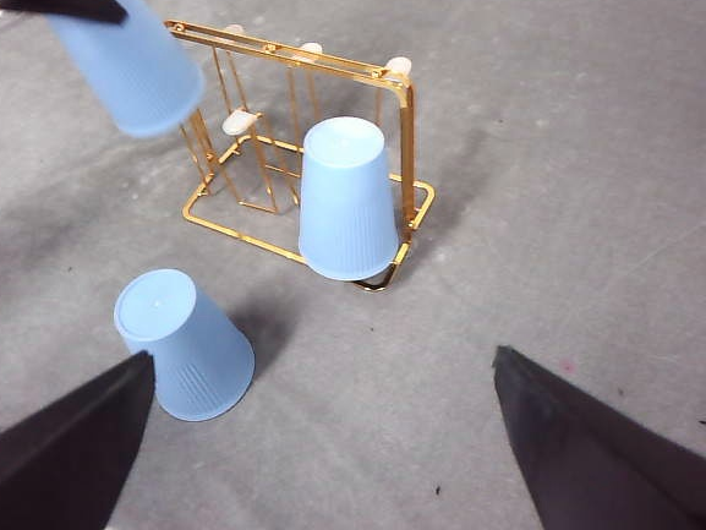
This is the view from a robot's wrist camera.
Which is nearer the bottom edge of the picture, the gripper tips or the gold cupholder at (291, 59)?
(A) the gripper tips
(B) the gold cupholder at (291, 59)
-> (A)
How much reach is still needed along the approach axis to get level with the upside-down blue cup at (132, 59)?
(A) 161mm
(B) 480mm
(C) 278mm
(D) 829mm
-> (C)
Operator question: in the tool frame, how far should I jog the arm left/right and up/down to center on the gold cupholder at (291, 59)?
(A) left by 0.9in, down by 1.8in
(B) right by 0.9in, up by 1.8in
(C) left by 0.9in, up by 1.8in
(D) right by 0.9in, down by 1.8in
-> (C)
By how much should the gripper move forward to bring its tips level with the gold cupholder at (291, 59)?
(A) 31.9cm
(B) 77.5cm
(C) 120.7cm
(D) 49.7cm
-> (A)
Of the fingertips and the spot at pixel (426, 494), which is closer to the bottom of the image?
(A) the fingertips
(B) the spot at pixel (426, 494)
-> (B)
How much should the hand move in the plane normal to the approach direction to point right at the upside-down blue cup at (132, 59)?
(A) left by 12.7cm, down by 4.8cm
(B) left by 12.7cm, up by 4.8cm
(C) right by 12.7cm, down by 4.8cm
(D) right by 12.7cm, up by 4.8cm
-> (B)
